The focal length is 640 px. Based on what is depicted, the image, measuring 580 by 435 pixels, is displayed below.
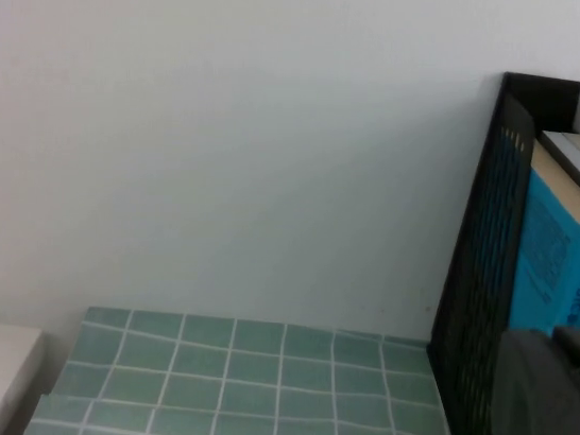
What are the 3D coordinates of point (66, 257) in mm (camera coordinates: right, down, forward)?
(-198, 35, 582)

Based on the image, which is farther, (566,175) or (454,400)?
(454,400)

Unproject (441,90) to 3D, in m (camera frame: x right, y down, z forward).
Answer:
(0.120, -0.101, 0.511)

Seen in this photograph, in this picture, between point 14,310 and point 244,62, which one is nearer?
point 244,62

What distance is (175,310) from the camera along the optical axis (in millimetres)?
615

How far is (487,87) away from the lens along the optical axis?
50.9 cm

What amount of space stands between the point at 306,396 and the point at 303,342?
0.068 meters

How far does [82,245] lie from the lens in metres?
0.577

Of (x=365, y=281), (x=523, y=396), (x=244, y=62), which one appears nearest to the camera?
(x=523, y=396)

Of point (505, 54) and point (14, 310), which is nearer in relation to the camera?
point (505, 54)

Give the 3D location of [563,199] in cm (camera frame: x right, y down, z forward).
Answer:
(16.1, -1.0, 37.9)

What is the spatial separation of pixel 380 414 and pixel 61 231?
0.316 metres

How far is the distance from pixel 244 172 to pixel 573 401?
46.7cm

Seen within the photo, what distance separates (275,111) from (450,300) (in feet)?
0.708

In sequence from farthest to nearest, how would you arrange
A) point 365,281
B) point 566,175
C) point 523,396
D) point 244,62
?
point 365,281
point 244,62
point 566,175
point 523,396

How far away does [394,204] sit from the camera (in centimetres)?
55.9

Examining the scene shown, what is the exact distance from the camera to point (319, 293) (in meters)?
0.605

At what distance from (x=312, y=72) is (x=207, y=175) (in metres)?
0.124

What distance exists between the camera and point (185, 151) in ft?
1.748

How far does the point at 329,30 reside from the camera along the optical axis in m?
0.487

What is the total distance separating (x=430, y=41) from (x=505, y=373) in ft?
1.379

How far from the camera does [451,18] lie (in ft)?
1.585

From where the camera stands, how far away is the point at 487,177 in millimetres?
484
